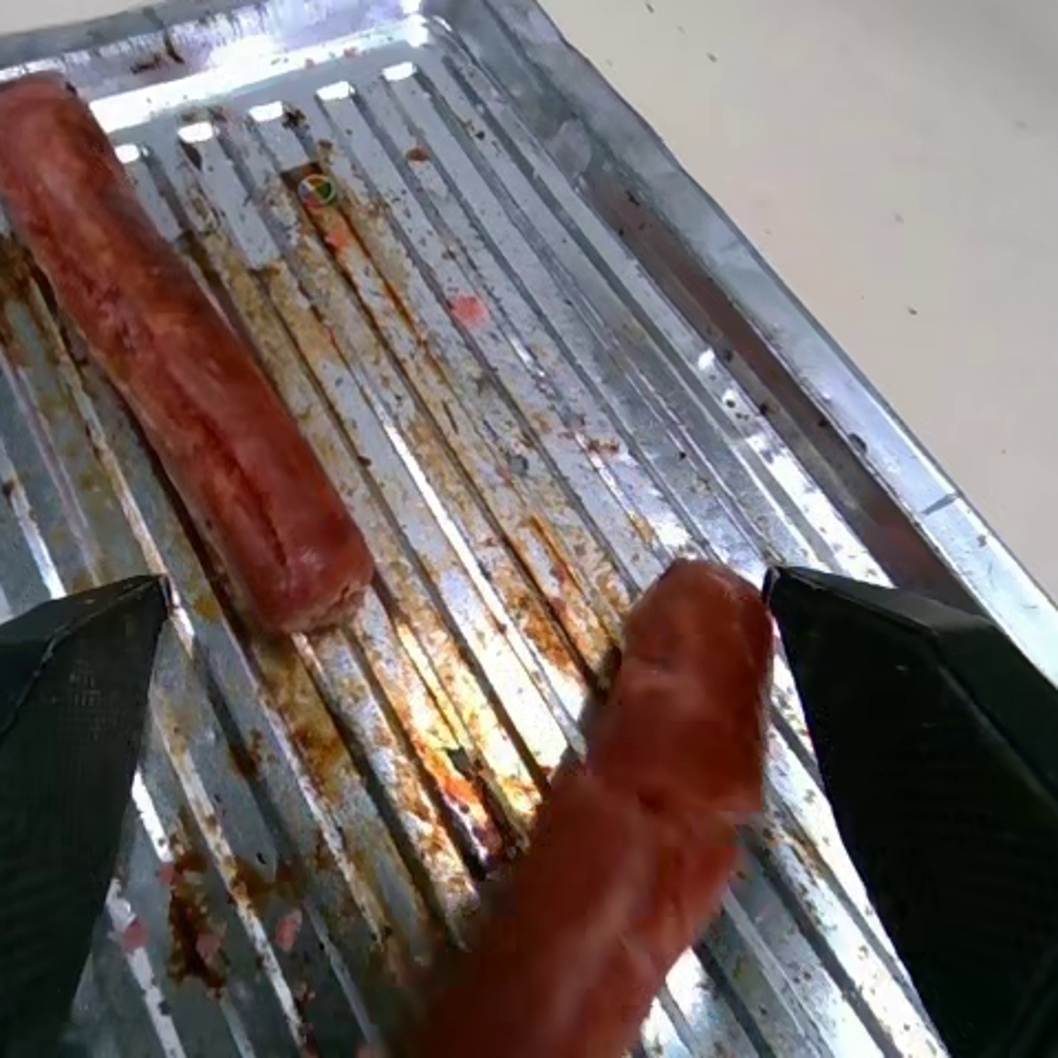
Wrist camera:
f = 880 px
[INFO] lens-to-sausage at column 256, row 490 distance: 0.107 m
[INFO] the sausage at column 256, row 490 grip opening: 0.017 m
